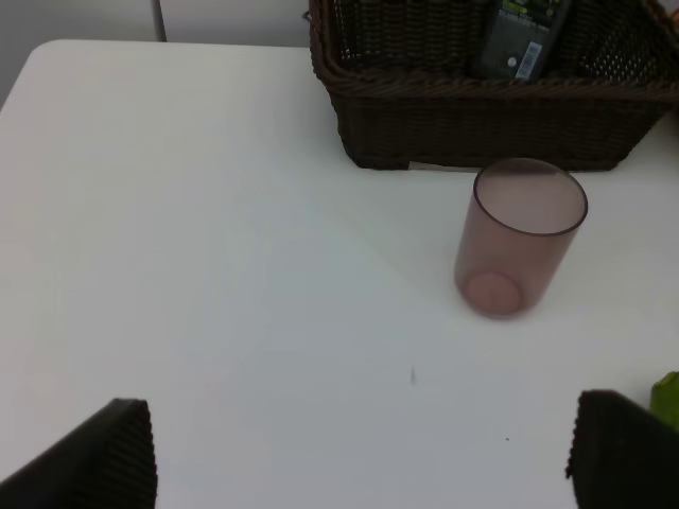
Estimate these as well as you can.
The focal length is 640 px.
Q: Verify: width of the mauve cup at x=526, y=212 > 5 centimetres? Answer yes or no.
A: yes
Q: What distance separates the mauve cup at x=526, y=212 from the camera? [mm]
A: 424
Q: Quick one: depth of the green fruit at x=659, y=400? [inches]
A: 15.4
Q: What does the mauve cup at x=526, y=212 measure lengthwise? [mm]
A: 105
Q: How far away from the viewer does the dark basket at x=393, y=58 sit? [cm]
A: 63.2
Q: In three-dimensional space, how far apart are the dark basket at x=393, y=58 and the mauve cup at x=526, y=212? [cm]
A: 27.5
